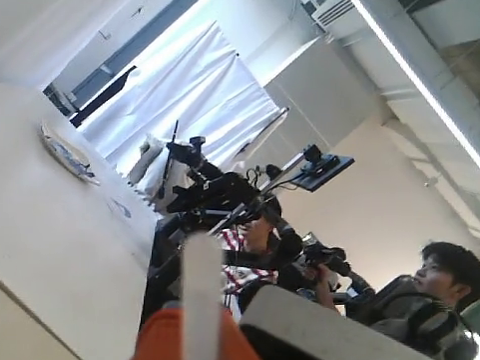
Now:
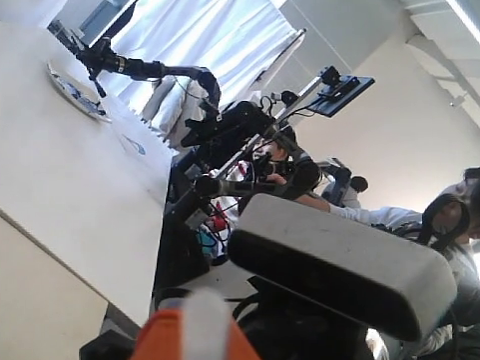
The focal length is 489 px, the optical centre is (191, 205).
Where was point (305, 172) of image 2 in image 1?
[289, 244]
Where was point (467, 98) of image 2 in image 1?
[441, 179]
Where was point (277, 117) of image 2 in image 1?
[262, 189]
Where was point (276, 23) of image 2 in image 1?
[261, 100]
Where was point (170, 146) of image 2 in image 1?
[155, 210]
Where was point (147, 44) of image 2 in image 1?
[137, 111]
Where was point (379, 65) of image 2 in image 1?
[357, 145]
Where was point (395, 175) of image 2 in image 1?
[372, 250]
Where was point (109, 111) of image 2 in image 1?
[97, 173]
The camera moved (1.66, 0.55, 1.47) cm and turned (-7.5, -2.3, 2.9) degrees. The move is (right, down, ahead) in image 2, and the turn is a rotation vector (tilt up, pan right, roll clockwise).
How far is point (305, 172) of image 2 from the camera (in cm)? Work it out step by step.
Same point in image 1: (289, 244)
Lens distortion: small
With the camera's turn undone = (289, 244) rotated by (7.5, 2.3, -2.9) degrees = (310, 174)
Parallax in x = 310 - 305 = 5 px, too small to triangulate
Depth by eye ≈ 133.2 cm
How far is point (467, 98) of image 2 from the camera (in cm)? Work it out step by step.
Same point in image 1: (441, 179)
Lens distortion: small
With the camera's turn undone = (441, 179) rotated by (7.5, 2.3, -2.9) degrees = (468, 99)
Parallax in x = 468 - 467 = 1 px, too small to triangulate
Depth by eye ≈ 567.4 cm
